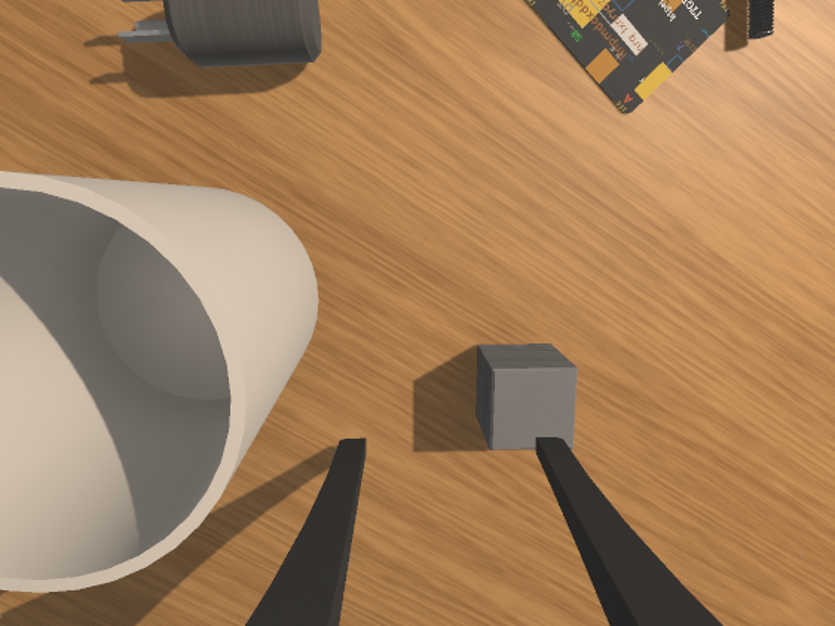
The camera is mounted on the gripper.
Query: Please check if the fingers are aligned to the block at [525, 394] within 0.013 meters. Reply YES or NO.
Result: NO
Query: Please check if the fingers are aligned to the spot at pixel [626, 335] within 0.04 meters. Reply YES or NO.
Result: NO
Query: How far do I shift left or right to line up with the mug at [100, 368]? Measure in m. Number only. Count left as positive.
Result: 0.125
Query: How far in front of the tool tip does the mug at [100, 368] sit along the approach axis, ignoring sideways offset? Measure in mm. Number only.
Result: 47
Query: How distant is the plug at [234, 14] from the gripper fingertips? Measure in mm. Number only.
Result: 143
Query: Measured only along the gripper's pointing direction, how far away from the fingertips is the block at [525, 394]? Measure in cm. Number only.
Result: 3.9
